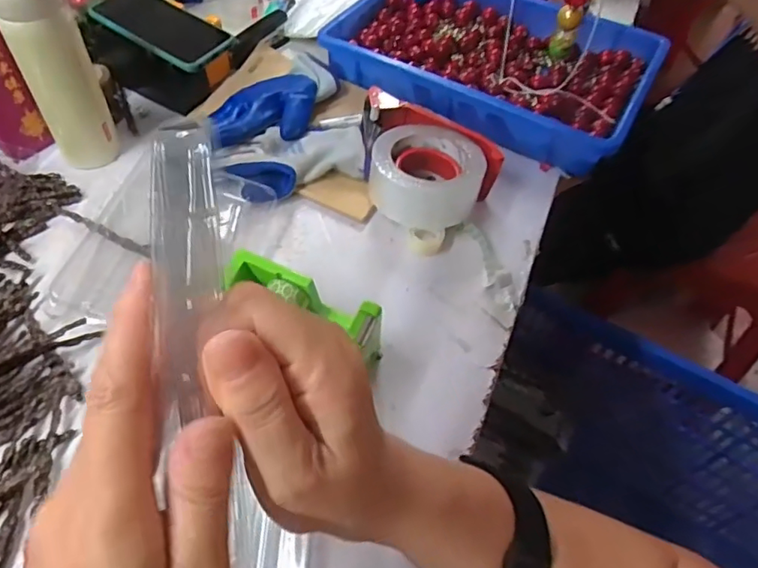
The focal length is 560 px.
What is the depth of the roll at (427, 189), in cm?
56.7
